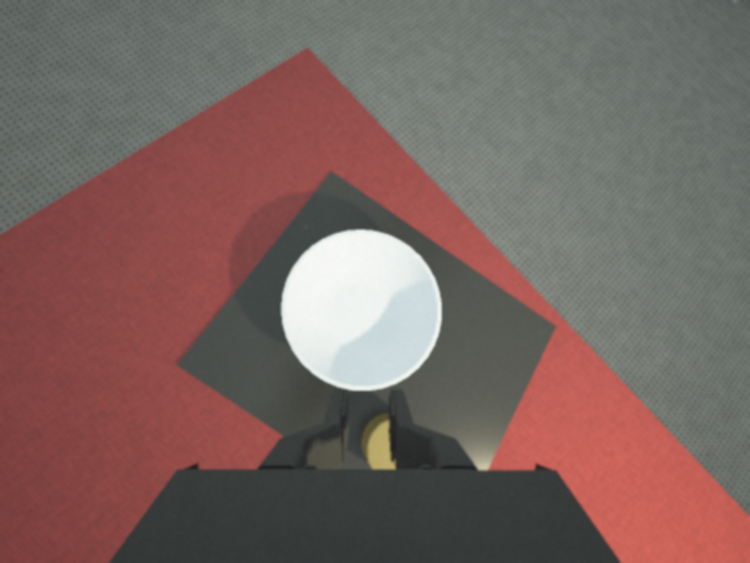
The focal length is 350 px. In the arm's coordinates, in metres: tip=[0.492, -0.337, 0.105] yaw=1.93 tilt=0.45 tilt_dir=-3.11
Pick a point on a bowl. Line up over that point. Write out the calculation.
Bowl: pixel (361, 310)
Where the gripper would land: (341, 384)
Offset right in the picture ≈ 0.022 m
Offset up in the picture ≈ 0.073 m
Picture right, in the arm's axes = (cos(yaw), sin(yaw)) = (cos(1.93), sin(1.93)) = (-0.352, 0.936)
Picture up, in the arm's axes = (-sin(yaw), cos(yaw)) = (-0.936, -0.352)
Move = offset right * picture right + offset up * picture up = 0.022 * (-0.352, 0.936) + 0.073 * (-0.936, -0.352) = (-0.076, -0.005) m
New position = tip + move = (0.492, -0.337) + (-0.076, -0.005) = (0.416, -0.342) m
Length of the move = sqrt((-0.076)^2 + (-0.005)^2) = 0.076 m
Lined up before moving (within 0.02 m)? 0.076 >= 0.02, so no
